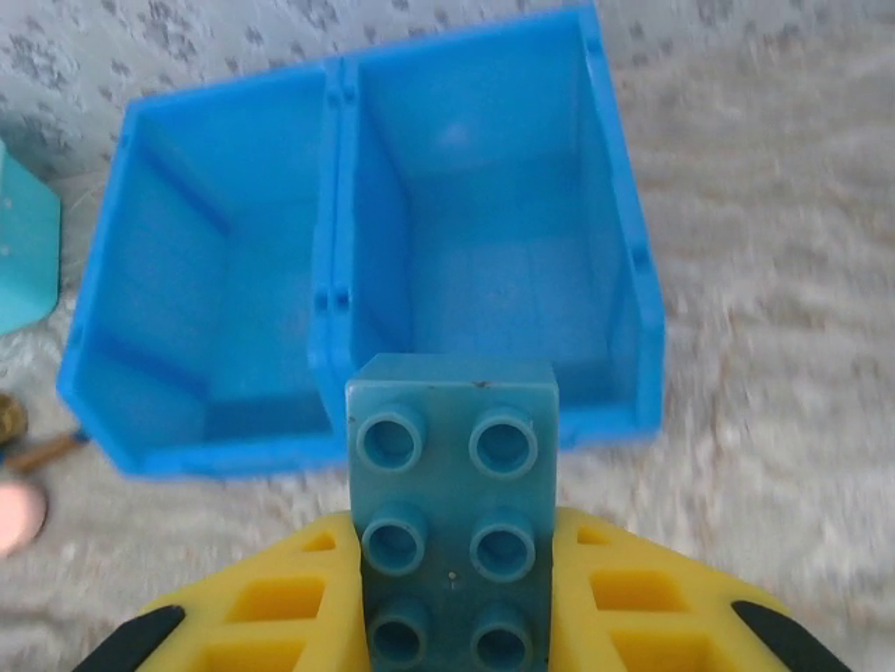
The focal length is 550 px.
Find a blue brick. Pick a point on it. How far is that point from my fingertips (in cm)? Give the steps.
Where the fingertips would meet: at (455, 543), depth ≈ 9.3 cm
Blue brick: at (452, 434), depth ≈ 7.6 cm
Forward = object depth - fingertip depth = 7.6 - 9.3 = -1.7 cm
Right of the fingertips ≈ -0.1 cm
Down from the fingertips ≈ -2.2 cm
Distance = √(forward² + right² + down²) = √((-1.7)² + (-0.1)² + (-2.2)²) = 2.8 cm
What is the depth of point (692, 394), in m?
0.326
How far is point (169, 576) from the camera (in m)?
0.347
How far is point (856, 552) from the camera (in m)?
0.279
